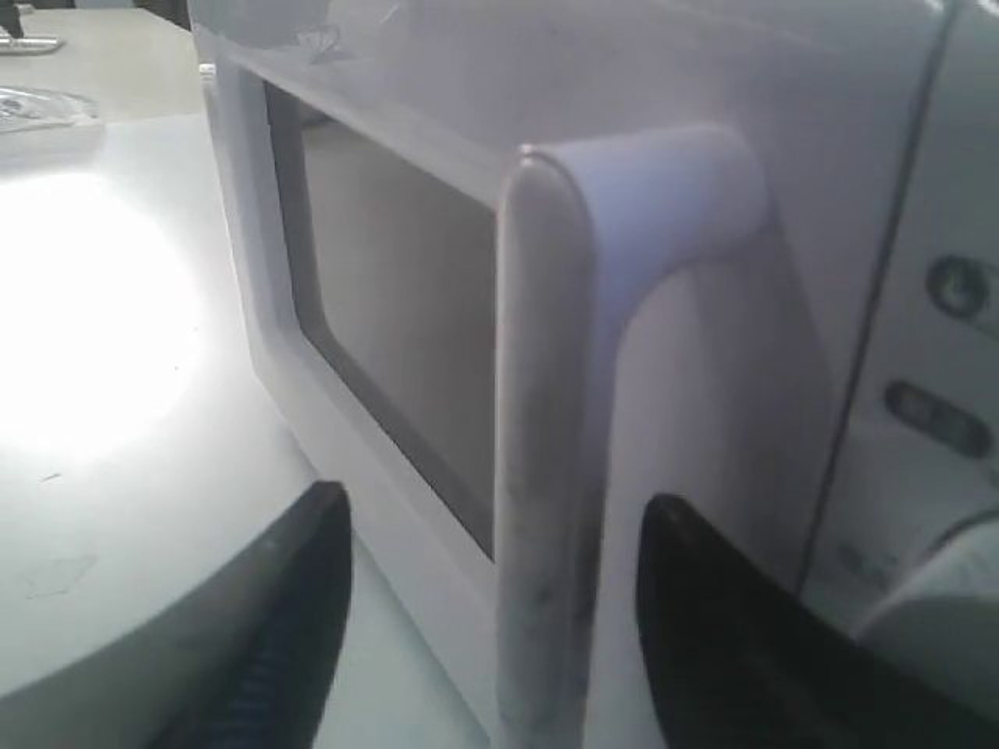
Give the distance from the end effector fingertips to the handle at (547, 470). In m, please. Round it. approximately 0.02 m
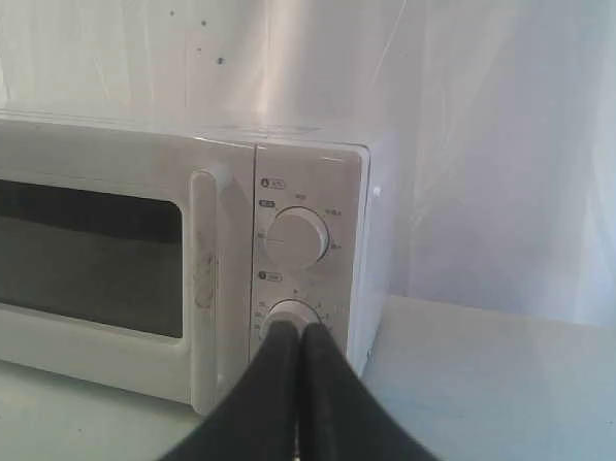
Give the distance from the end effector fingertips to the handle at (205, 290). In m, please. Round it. approximately 0.27 m
